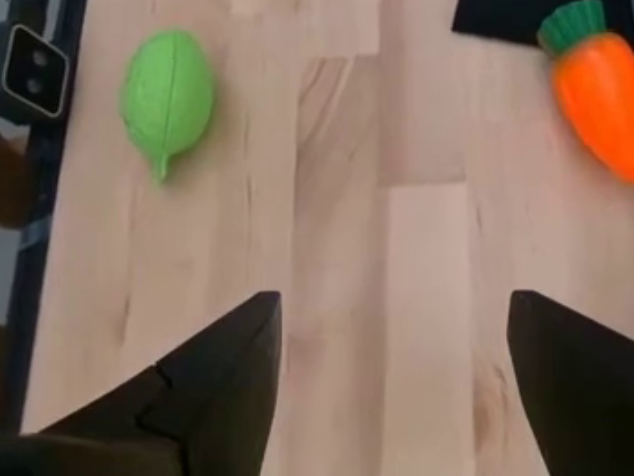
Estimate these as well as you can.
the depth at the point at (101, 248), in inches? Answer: 13.2 inches
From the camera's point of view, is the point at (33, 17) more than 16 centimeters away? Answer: yes
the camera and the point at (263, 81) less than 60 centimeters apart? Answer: yes
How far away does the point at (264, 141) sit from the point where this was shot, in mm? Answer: 327 millimeters
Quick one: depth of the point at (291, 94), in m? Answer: 0.329 meters
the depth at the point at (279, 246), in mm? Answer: 310 millimeters
